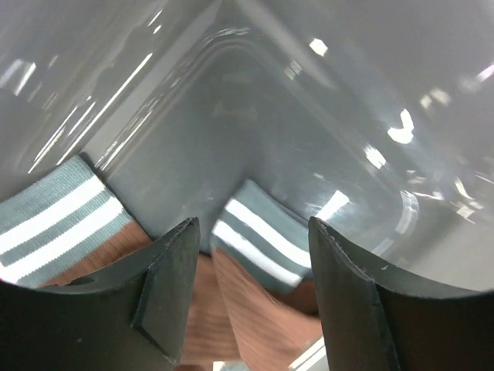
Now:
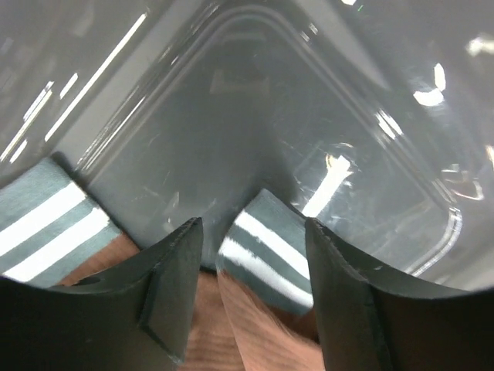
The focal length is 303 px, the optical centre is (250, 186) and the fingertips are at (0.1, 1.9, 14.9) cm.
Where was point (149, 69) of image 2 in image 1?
[157, 88]
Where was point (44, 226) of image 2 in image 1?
[69, 213]
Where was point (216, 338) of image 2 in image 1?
[212, 317]
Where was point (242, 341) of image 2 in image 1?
[234, 314]
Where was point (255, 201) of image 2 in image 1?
[242, 190]
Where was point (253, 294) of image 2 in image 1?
[243, 269]
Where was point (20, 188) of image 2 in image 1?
[53, 180]
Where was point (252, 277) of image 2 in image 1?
[241, 257]
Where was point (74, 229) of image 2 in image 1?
[93, 215]
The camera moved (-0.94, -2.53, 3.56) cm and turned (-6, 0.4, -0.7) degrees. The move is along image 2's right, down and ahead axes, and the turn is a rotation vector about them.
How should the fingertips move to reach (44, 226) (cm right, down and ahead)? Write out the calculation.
In image 1: (69, 213)
Lens distortion: small
With the camera's turn undone = (69, 213) rotated by (6, -0.4, 0.7) degrees = (67, 179)
Shift in y = 179 - 226 = -47 px
Pixels from centre = 179 - 186 = -7 px
Depth = (focal length * move down - pixels from centre * move ahead) / shift = (303 * (-2.53) - (-7) * 3.56) / (-47) = (-766.59 - (-24.92)) / (-47) = -741.67 / (-47) = 15.8 cm
Right of the camera ~ -10.9 cm
Down from the camera ~ 2.1 cm
Offset = (right, down, depth) - fingertips = (-10.9, 2.1, 15.8) - (0.1, 1.9, 14.9) = (-11.0, 0.2, 0.9) cm
Between the fingers? no
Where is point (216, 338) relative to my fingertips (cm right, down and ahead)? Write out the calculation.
In image 1: (212, 317)
Lens distortion: small
With the camera's turn undone = (212, 317) rotated by (6, -0.4, 0.7) degrees = (210, 280)
Shift in y = 280 - 338 = -58 px
Pixels from centre = 280 - 186 = 94 px
Depth = (focal length * move down - pixels from centre * move ahead) / shift = (303 * (-2.53) - 94 * 3.56) / (-58) = (-766.59 - 334.64) / (-58) = -1101.23 / (-58) = 19.0 cm
Right of the camera = (x - centre x) * depth / focal length = (216 - 250) * 19.0 / 303 = -2.1 cm
Down from the camera = (y - centre y) * depth / focal length = (338 - 186) * 19.0 / 303 = 9.5 cm
Offset = (right, down, depth) - fingertips = (-2.1, 9.5, 19.0) - (0.1, 1.9, 14.9) = (-2.2, 7.6, 4.1) cm
Between the fingers? no
